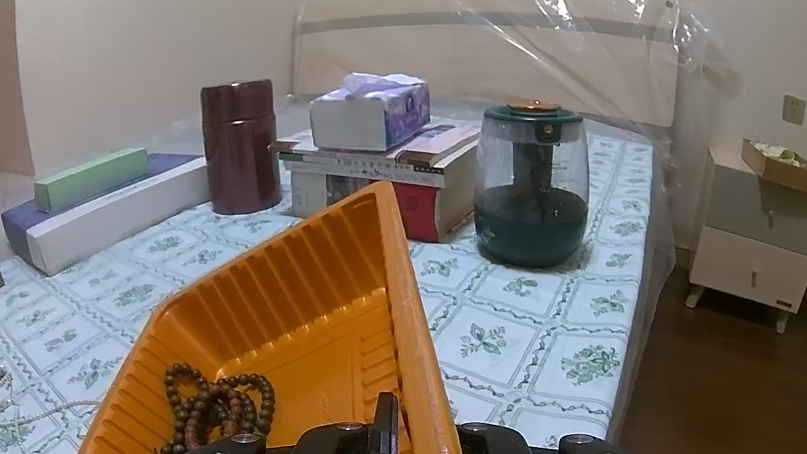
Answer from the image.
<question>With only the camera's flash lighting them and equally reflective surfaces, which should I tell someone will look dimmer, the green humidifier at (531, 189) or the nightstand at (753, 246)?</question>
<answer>the nightstand</answer>
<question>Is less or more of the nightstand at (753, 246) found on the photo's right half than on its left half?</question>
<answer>more</answer>
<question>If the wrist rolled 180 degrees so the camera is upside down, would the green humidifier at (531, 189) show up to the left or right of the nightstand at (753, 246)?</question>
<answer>right</answer>
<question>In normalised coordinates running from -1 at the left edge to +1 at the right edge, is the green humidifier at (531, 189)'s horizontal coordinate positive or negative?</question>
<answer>positive</answer>
